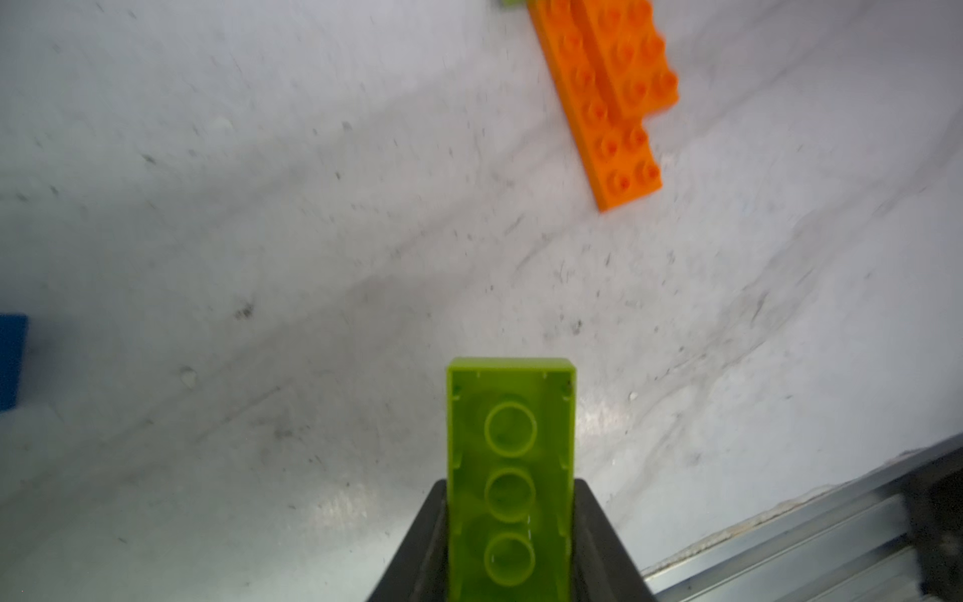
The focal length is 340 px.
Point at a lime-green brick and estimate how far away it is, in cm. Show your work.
Position in the image: (509, 398)
Edge pixels: (448, 480), (573, 480)
Apparent size = 573 - 448 = 125 px
True size ≈ 2.9 cm
Depth = focal length * true size / apparent size = 340 * 2.9 / 125 = 7.9 cm
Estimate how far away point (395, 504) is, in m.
0.140
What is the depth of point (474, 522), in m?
0.079
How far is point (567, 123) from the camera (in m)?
0.159
